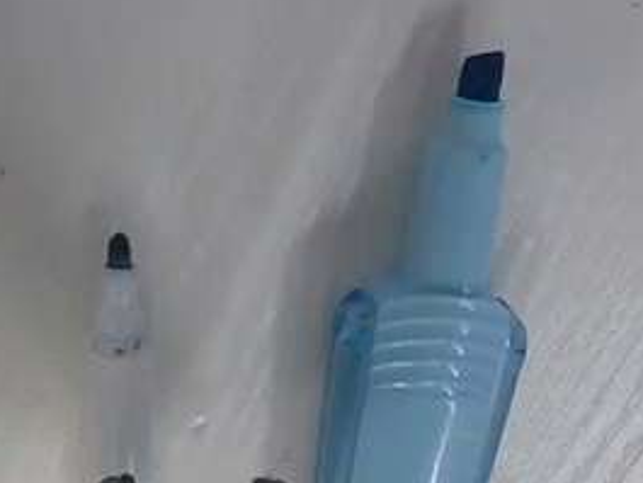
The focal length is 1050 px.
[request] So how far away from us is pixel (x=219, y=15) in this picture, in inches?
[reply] 5.4 inches
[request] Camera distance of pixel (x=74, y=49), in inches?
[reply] 5.3 inches
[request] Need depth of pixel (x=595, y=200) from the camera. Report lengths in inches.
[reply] 6.1 inches
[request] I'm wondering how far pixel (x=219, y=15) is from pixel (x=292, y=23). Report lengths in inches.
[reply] 0.4 inches
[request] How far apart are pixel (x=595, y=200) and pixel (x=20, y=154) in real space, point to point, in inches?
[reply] 3.2 inches
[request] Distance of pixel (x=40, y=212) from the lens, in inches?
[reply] 5.6 inches
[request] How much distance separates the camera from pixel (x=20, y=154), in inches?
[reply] 5.5 inches
